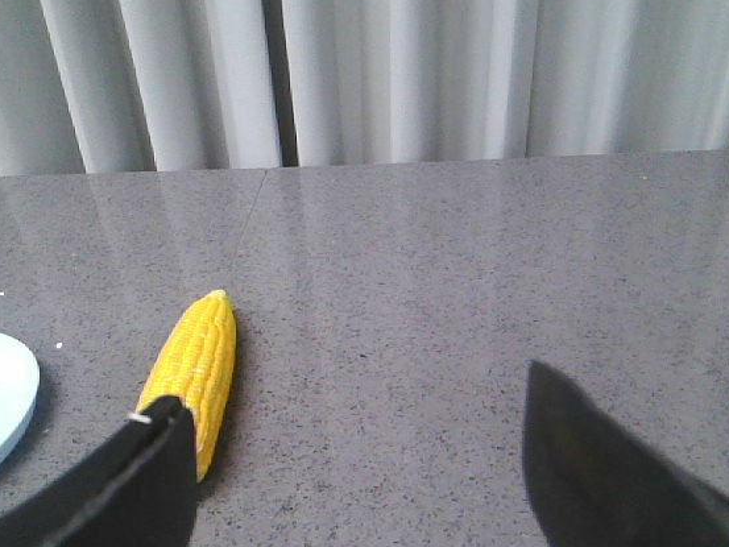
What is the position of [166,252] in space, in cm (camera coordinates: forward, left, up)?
(61.2, 18.7, 2.0)

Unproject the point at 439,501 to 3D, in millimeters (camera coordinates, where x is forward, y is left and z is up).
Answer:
(360, -41, -124)

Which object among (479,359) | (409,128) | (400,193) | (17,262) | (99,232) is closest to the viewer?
(479,359)

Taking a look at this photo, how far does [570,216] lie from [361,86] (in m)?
0.283

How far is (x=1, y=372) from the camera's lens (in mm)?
454

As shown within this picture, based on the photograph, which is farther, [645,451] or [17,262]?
[17,262]

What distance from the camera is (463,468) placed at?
1.245 feet

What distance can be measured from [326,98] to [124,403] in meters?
0.446

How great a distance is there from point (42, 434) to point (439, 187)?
1.504 feet

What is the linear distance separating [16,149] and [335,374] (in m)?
0.562

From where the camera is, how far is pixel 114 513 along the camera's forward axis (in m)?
0.082

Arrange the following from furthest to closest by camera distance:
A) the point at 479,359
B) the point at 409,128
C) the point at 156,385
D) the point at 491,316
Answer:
the point at 409,128 → the point at 491,316 → the point at 479,359 → the point at 156,385

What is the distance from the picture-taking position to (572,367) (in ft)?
1.480

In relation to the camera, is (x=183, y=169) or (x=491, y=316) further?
(x=183, y=169)

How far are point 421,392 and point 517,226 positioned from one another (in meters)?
0.254

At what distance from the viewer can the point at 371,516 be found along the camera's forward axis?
1.162ft

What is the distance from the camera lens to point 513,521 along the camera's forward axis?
1.143ft

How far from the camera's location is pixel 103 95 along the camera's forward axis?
74.8cm

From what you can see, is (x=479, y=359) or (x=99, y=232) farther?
(x=99, y=232)

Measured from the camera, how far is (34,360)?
1.566 ft

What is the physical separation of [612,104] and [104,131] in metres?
0.594

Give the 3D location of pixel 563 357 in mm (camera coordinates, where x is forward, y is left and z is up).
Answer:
(460, -139, -59)

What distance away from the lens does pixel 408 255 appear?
58.9 cm
